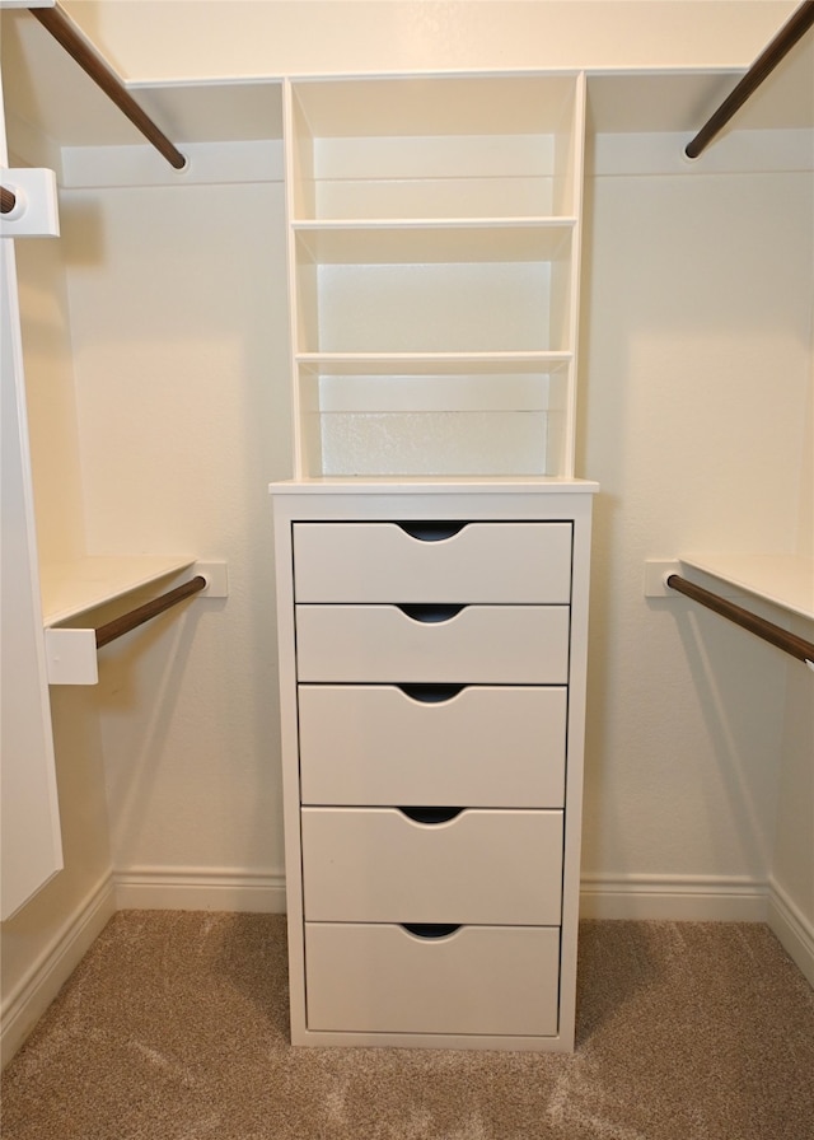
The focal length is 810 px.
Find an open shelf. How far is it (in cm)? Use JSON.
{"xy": [433, 275], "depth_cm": 191.7}
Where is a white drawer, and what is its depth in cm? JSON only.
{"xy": [431, 564], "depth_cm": 157.2}
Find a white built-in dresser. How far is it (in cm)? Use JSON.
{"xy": [433, 563], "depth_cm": 157.2}
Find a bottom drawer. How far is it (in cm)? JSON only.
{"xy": [433, 979], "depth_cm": 167.3}
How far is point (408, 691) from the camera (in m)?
1.66
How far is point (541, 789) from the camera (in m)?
1.62
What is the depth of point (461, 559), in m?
1.57
